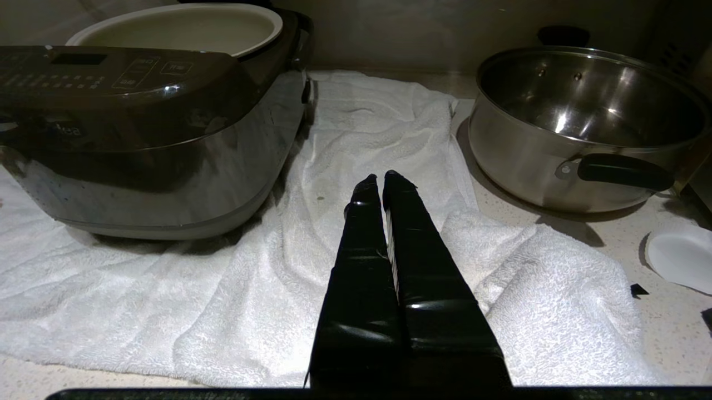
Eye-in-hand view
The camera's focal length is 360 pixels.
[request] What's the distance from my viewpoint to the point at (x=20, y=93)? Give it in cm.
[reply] Close to 25.9 cm.
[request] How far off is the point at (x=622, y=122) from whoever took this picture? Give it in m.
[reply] It's about 0.479 m away.
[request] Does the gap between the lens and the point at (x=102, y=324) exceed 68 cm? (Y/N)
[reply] N
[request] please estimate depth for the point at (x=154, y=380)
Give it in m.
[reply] The camera is 0.294 m from the point at (x=154, y=380).
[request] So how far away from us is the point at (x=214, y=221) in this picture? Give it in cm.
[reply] Close to 34.0 cm.
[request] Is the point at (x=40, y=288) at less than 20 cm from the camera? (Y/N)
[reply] N
